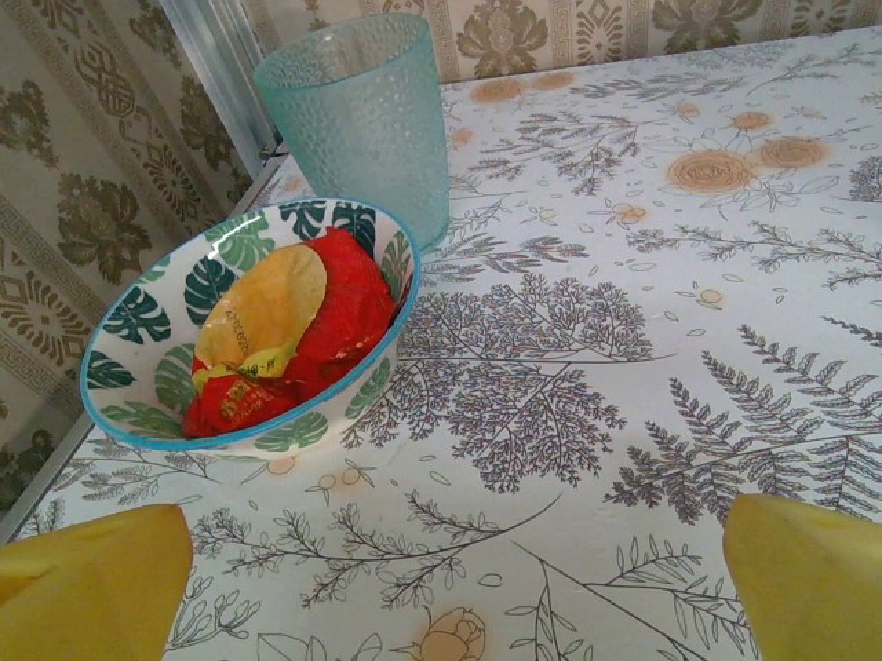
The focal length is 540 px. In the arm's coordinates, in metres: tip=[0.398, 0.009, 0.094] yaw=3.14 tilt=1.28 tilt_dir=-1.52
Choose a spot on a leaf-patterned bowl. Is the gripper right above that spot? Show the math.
Leaf-patterned bowl: at (145, 320)
Spot straight below the gripper: (509, 658)
Offset right in the picture ≈ -0.128 m
Offset up in the picture ≈ 0.112 m
Picture right, in the arm's axes = (cos(yaw), sin(yaw)) = (cos(3.14), sin(3.14)) = (-1.000, 0.002)
Picture up, in the arm's axes = (-sin(yaw), cos(yaw)) = (-0.002, -1.000)
Move = offset right × picture right + offset up × picture up = -0.128 × (-1.000, 0.002) + 0.112 × (-0.002, -1.000) = (0.128, -0.112) m
Target = tip + move = (0.398, 0.009) + (0.128, -0.112) = (0.526, -0.103) m
Length of the move = √(0.128² + (-0.112)²) = 0.170 m
Lined up (within 0.02 m)? 0.170 ≥ 0.02, so no
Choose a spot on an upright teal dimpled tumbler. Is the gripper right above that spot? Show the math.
Upright teal dimpled tumbler: at (361, 119)
Spot straight below the gripper: (509, 658)
Offset right in the picture ≈ -0.033 m
Offset up in the picture ≈ 0.167 m
Picture right, in the arm's axes = (cos(yaw), sin(yaw)) = (cos(3.14), sin(3.14)) = (-1.000, 0.002)
Picture up, in the arm's axes = (-sin(yaw), cos(yaw)) = (-0.002, -1.000)
Move = offset right × picture right + offset up × picture up = -0.033 × (-1.000, 0.002) + 0.167 × (-0.002, -1.000) = (0.033, -0.167) m
Target = tip + move = (0.398, 0.009) + (0.033, -0.167) = (0.431, -0.158) m
Length of the move = √(0.033² + (-0.167)²) = 0.170 m
Lined up (within 0.02 m)? 0.170 ≥ 0.02, so no
